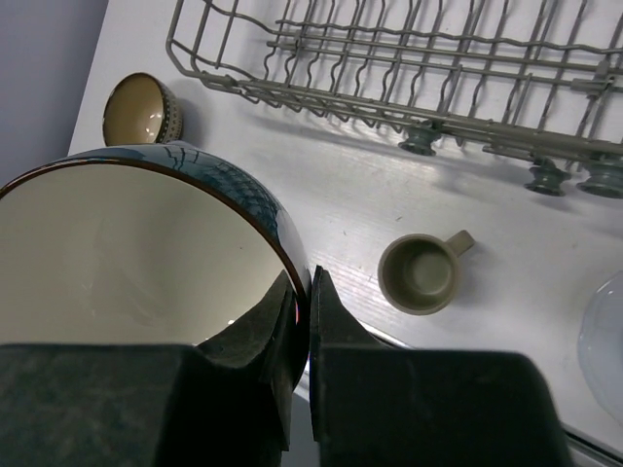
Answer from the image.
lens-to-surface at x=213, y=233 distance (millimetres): 144
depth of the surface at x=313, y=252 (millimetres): 413
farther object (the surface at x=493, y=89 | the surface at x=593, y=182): surface at x=493, y=89
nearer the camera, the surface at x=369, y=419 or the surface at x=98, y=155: surface at x=369, y=419
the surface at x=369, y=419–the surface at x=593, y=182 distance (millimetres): 265
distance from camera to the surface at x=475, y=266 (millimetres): 341
